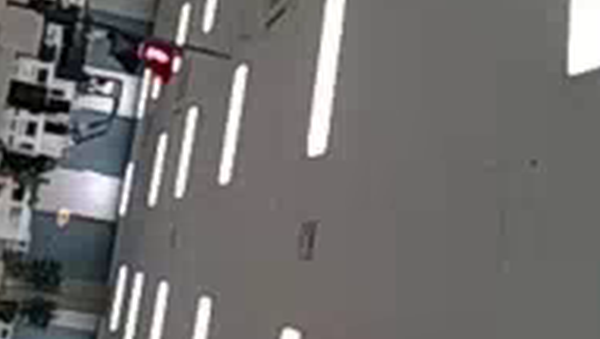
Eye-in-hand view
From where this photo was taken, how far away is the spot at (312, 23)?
16.7 ft

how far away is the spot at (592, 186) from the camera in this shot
7.8 ft

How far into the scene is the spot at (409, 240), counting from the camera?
11.0 ft

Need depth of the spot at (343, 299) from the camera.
12.6 ft

